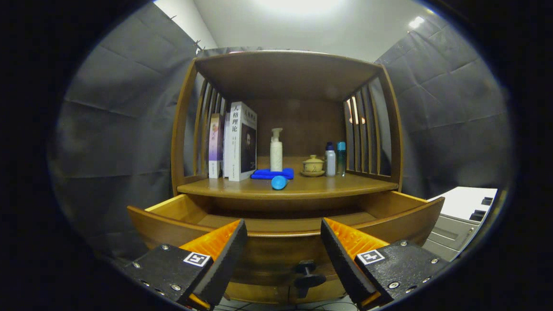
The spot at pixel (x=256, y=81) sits 48.6 cm from the camera.
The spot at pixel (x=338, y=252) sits 8.3 cm from the camera.
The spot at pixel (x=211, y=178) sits 46.4 cm from the camera.
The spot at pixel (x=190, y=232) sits 15.0 cm from the camera.
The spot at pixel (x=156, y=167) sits 73.6 cm from the camera.
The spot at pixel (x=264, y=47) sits 121.9 cm from the camera.
